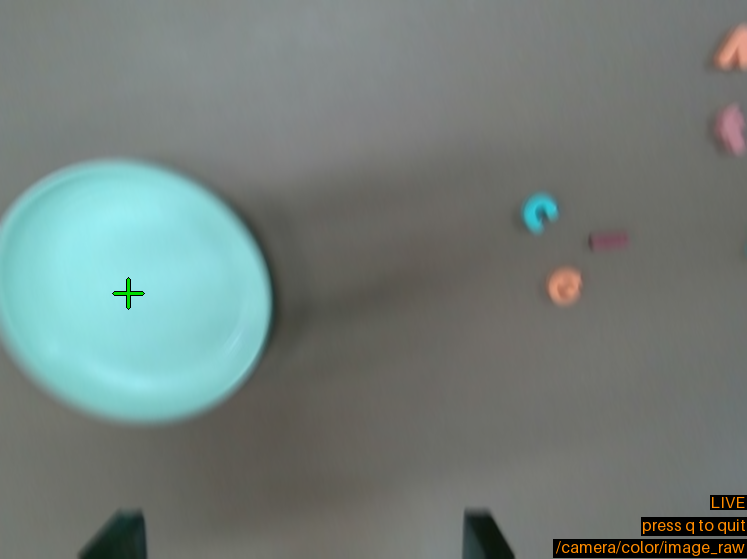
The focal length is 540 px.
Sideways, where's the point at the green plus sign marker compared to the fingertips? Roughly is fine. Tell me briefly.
Estimate: 150 millimetres to the left.
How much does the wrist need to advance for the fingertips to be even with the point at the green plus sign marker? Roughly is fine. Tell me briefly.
246 millimetres more.
